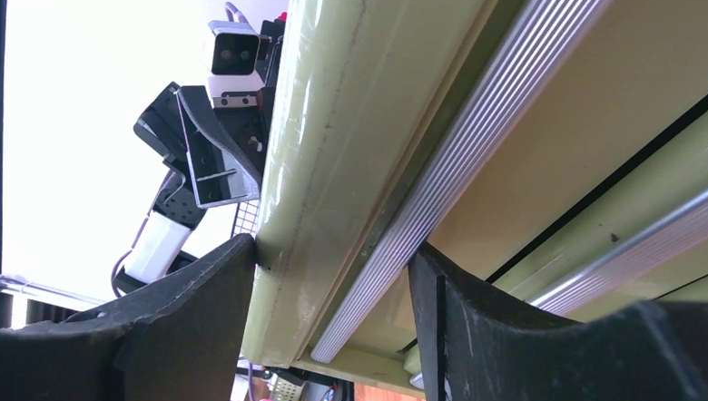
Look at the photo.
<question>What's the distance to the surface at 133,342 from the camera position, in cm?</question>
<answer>6.6 centimeters</answer>
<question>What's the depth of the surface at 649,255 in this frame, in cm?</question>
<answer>13.1 centimeters</answer>
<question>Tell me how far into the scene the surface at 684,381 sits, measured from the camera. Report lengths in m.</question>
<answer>0.031 meters</answer>
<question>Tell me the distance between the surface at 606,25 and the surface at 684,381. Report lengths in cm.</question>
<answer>9.5 centimeters</answer>
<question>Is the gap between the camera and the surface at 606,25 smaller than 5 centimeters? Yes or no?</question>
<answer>No</answer>
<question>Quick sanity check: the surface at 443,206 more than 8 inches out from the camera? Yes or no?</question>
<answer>No</answer>
